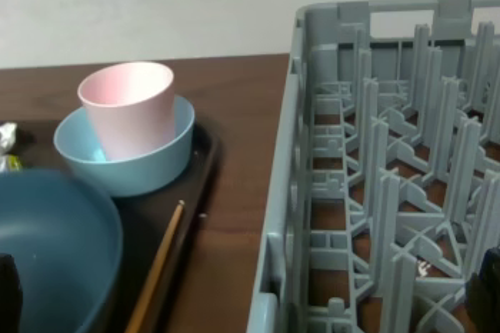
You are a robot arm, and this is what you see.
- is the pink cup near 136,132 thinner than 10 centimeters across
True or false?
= True.
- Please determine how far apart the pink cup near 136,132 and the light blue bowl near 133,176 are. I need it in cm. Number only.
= 3.5
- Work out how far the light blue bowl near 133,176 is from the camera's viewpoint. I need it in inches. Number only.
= 14.2
